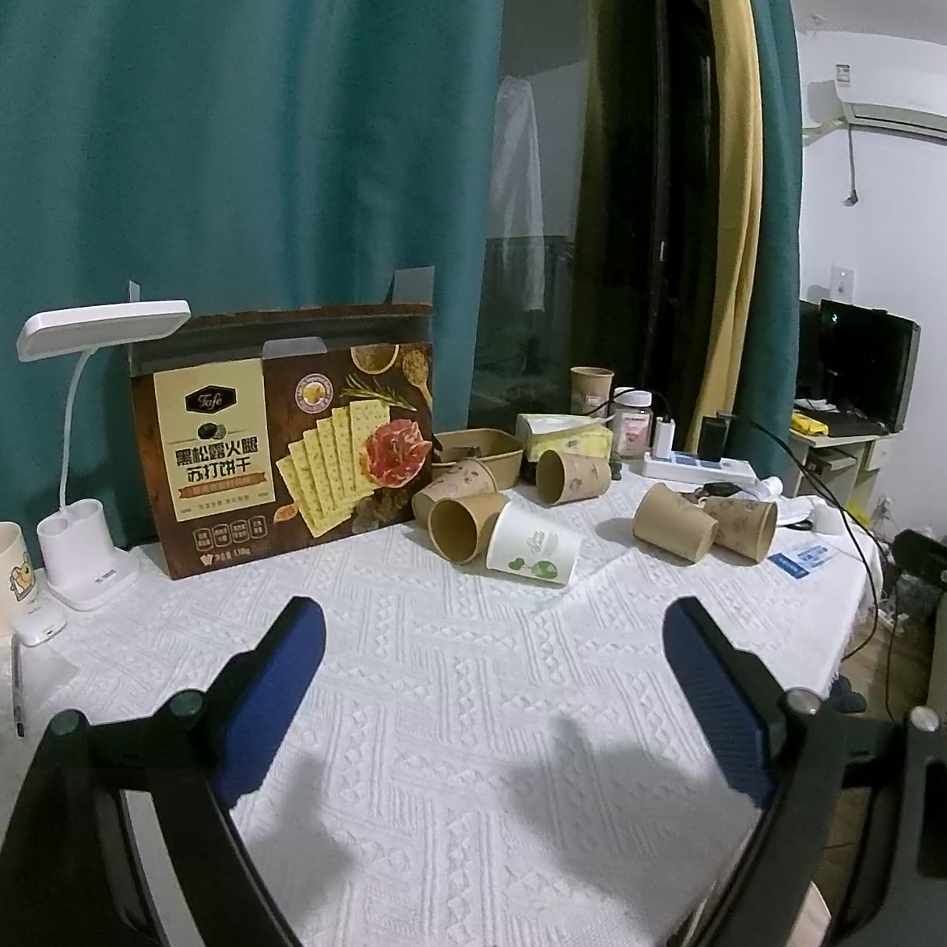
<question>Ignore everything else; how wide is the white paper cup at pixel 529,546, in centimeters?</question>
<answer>Around 8.3 centimeters.</answer>
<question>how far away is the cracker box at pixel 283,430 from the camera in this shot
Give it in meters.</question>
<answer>Around 0.446 meters.</answer>
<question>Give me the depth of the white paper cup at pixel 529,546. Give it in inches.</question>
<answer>Around 17.6 inches.</answer>
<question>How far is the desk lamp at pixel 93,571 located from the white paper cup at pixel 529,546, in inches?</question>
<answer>Around 18.1 inches.</answer>
